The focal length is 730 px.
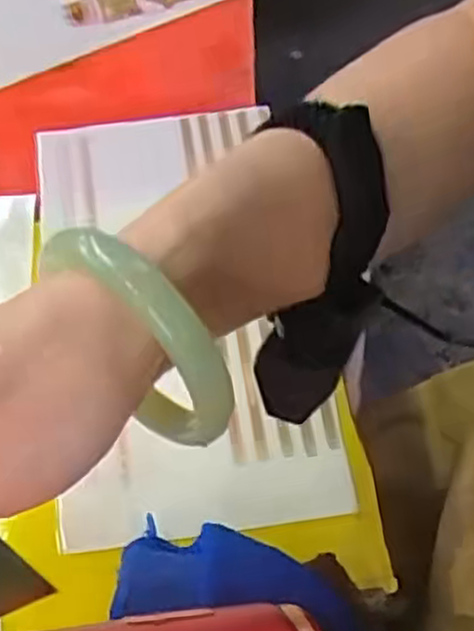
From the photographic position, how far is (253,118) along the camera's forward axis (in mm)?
502

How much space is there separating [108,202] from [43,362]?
344 mm

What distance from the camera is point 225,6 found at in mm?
550

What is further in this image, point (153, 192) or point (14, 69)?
point (14, 69)

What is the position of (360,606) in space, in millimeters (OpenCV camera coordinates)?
(52, 120, 288)

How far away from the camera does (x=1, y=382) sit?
0.571ft

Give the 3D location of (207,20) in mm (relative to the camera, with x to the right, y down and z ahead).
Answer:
(-23, -189, 548)

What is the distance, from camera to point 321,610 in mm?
284

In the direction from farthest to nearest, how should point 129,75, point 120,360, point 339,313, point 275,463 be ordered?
point 129,75 > point 275,463 > point 339,313 > point 120,360

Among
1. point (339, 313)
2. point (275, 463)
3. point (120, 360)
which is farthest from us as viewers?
point (275, 463)

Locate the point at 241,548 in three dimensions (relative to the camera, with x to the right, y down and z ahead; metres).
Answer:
(0.002, 0.100, 0.302)

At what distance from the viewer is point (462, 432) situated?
18.77 inches

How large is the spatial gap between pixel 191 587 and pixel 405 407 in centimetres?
25.1

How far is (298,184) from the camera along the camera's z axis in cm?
25.5

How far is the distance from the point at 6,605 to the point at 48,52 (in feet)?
1.817

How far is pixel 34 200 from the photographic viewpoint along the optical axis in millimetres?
449

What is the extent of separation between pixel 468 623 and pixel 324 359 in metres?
0.146

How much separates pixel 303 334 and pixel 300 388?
0.021 m

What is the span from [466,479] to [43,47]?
0.509m

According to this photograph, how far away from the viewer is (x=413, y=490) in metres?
0.468

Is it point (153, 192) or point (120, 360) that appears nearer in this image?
point (120, 360)

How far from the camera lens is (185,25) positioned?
0.547 metres

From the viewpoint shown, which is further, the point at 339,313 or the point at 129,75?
the point at 129,75
